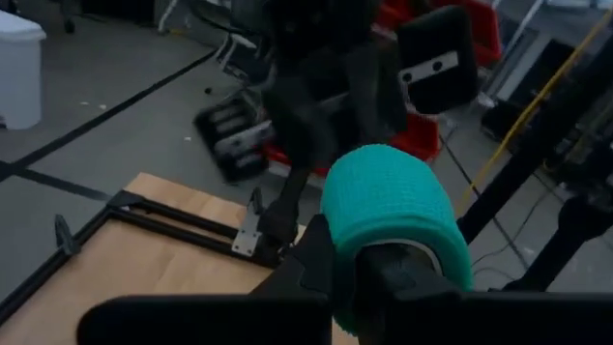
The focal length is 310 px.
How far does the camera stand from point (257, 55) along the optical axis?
2.95 meters

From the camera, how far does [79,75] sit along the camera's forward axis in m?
2.63

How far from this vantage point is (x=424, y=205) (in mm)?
89

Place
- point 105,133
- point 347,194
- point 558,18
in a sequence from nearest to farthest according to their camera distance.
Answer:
point 347,194, point 105,133, point 558,18

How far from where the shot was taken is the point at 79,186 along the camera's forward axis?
1.70 metres

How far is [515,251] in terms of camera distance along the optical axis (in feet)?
8.76

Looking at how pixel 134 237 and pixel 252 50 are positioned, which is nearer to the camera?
pixel 134 237

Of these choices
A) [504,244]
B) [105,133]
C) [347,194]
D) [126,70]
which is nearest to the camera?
[347,194]

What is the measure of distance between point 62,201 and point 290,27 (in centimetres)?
187.6

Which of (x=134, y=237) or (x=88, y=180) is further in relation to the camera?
(x=88, y=180)

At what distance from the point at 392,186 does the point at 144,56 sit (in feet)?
13.03

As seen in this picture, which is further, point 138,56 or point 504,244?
point 138,56

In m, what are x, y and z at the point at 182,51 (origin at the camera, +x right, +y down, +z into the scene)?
(-1.552, -1.510, 3.912)

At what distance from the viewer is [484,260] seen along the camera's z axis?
2.40 m

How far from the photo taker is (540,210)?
3573mm

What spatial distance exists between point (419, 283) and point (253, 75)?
3.10 metres

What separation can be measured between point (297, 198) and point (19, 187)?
5.535 ft

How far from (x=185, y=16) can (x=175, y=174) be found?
3.00 meters

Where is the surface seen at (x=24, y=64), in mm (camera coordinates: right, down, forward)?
(-1559, -599, 1734)

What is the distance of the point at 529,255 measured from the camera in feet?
8.79

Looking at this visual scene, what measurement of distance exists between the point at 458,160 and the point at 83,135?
370.0 cm

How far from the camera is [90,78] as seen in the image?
2657 millimetres

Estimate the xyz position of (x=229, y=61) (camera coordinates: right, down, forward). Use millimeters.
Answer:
(-737, -1066, 3006)
